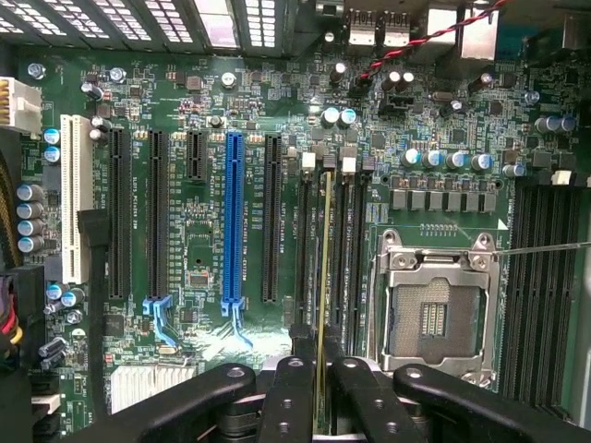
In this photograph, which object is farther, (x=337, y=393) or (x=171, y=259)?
(x=171, y=259)

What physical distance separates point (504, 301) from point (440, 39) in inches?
5.92

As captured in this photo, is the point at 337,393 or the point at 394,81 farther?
the point at 394,81

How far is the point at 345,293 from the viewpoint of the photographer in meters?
0.205

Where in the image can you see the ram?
[326, 248]

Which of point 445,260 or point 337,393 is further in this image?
point 445,260

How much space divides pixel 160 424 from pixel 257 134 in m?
0.152

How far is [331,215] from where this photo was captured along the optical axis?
201 millimetres

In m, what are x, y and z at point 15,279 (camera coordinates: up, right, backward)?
(-0.026, -0.137, -0.176)

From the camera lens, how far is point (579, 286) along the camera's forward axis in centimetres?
21.6

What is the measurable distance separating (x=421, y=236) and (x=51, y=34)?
0.218m

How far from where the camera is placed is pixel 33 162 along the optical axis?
193 millimetres

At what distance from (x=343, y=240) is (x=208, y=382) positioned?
12.4cm

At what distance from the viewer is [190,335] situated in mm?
204

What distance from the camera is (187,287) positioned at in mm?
202

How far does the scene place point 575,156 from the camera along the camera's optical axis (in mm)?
208

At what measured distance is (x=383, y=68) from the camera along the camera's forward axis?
19.9cm

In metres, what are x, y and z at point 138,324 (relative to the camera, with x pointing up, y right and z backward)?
(-0.055, -0.087, -0.203)
